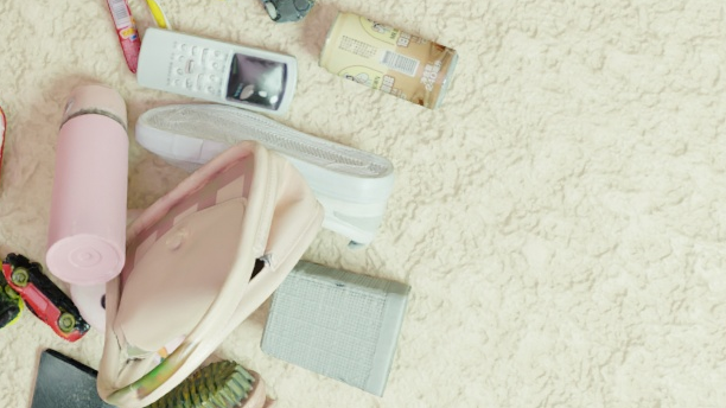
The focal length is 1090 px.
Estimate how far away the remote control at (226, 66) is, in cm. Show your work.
Edge pixels: (138, 56), (295, 88)
Real size across the line of sight ≈ 15.0 cm
Size in pixels = √((295 - 138)² + (88 - 56)²) = 160 px
Depth = focal length × real size / size in pixels = 1090 × 15.0 / 160 = 102.2 cm
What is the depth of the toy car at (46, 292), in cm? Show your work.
Edge pixels: (6, 255), (81, 338)
Real size across the line of sight ≈ 10.6 cm
Size in pixels = √((81 - 6)² + (338 - 255)²) = 112 px
Depth = focal length × real size / size in pixels = 1090 × 10.6 / 112 = 103.2 cm
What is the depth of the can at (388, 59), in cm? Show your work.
Edge pixels: (326, 37), (450, 81)
Real size across the line of sight ≈ 11.9 cm
Size in pixels = √((450 - 326)² + (81 - 37)²) = 132 px
Depth = focal length × real size / size in pixels = 1090 × 11.9 / 132 = 98.3 cm
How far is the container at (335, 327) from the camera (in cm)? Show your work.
Edge pixels: (268, 308), (397, 341)
Real size across the line of sight ≈ 11.8 cm
Size in pixels = √((397 - 268)² + (341 - 308)²) = 133 px
Depth = focal length × real size / size in pixels = 1090 × 11.8 / 133 = 96.7 cm
